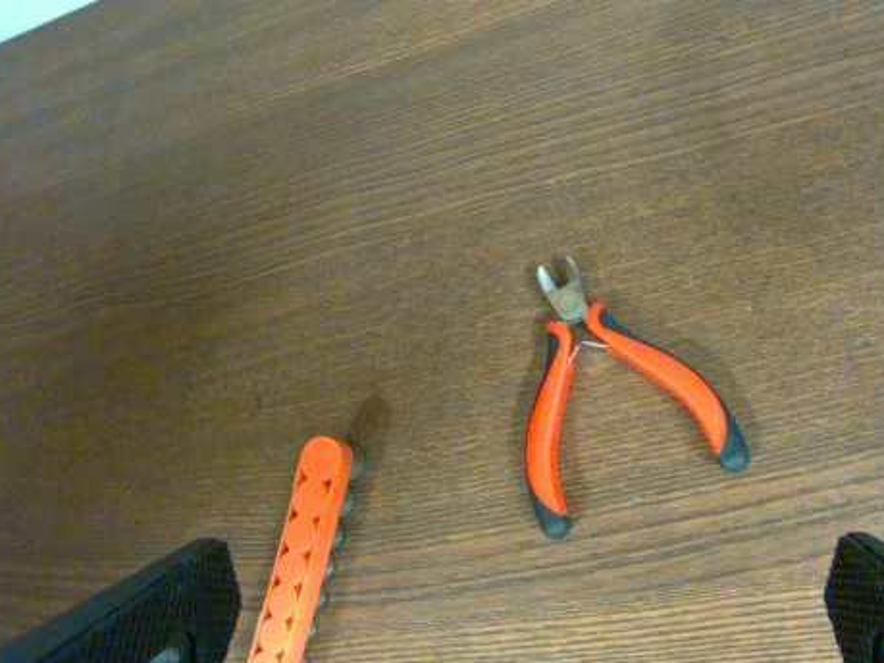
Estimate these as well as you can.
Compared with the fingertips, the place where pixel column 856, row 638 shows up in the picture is lower.
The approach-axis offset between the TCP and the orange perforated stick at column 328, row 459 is 13.7 cm.
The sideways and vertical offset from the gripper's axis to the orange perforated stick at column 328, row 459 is 8.4 cm to the left and 7.9 cm down.
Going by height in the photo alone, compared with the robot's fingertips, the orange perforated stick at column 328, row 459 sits higher.
